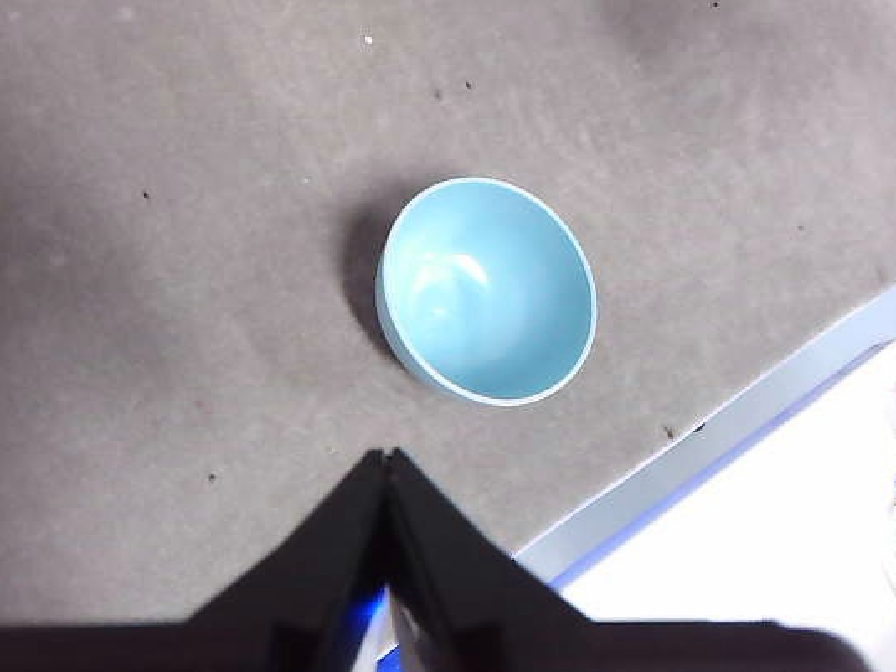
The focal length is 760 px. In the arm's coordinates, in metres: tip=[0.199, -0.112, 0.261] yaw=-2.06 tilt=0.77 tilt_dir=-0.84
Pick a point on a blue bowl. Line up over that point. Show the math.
Blue bowl: at (484, 287)
Spot straight below the gripper: (213, 568)
Error right in the image: about 0.139 m
Error up in the image: about 0.153 m
Image right, in the arm's axes = (cos(yaw), sin(yaw)) = (cos(-2.06), sin(-2.06)) = (-0.470, -0.883)
Image up, in the arm's axes = (-sin(yaw), cos(yaw)) = (0.883, -0.470)
Move = error right * image right + error up * image up = 0.139 * (-0.470, -0.883) + 0.153 * (0.883, -0.470) = (0.070, -0.195) m
New position = tip + move = (0.199, -0.112) + (0.070, -0.195) = (0.269, -0.307) m
Length of the move = sqrt(0.070^2 + (-0.195)^2) = 0.207 m
Lined up to begin with (within 0.02 m)? 0.207 >= 0.02, so no
